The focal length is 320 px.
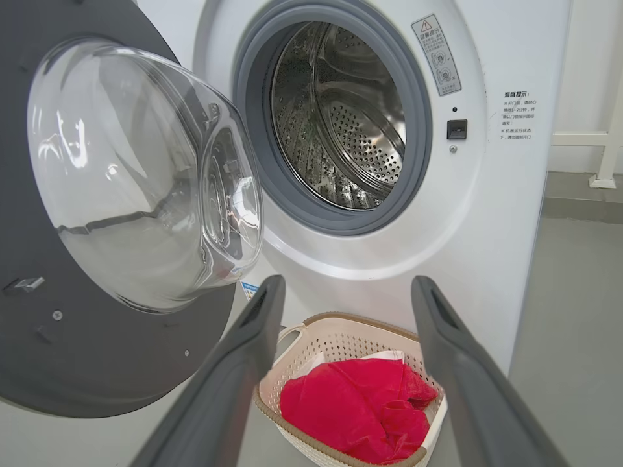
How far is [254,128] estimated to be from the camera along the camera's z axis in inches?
23.03

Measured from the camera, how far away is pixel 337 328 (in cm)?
61.6

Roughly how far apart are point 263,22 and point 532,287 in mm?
815

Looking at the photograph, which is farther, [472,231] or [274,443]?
[274,443]

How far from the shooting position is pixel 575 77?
100.3cm

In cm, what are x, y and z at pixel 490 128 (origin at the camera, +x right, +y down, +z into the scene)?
(19.1, -11.3, 33.5)

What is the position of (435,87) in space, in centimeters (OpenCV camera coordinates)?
(14.1, -16.7, 36.8)

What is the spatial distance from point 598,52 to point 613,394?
3.411 ft

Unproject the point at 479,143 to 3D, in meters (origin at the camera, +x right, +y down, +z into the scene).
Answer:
(0.194, -0.104, 0.362)

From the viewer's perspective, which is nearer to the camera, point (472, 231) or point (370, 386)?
point (472, 231)

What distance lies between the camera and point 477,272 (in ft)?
1.36

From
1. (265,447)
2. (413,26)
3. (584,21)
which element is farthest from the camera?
(584,21)

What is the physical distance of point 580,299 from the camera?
698mm

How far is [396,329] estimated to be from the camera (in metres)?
0.55

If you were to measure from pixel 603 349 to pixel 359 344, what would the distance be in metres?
0.50

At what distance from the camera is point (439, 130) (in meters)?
0.39

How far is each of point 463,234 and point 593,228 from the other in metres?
0.90

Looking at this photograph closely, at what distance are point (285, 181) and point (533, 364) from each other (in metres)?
0.61

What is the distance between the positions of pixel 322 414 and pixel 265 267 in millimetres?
316

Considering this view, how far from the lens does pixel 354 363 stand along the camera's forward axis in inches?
21.92

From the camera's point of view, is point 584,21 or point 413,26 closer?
point 413,26

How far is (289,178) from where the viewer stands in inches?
25.36

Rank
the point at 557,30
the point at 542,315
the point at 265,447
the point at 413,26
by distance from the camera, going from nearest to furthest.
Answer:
the point at 557,30 → the point at 413,26 → the point at 265,447 → the point at 542,315
